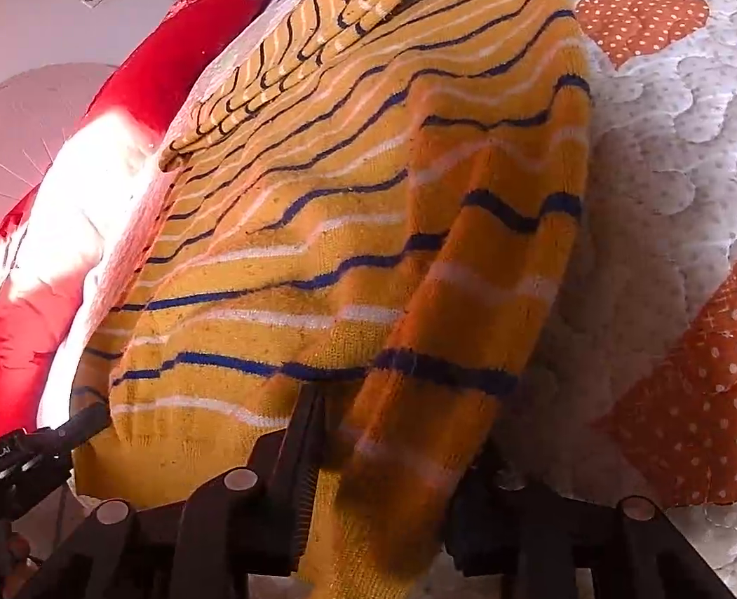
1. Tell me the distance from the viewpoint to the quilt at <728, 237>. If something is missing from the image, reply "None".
~7.7cm
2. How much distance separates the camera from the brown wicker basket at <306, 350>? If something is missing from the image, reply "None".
None
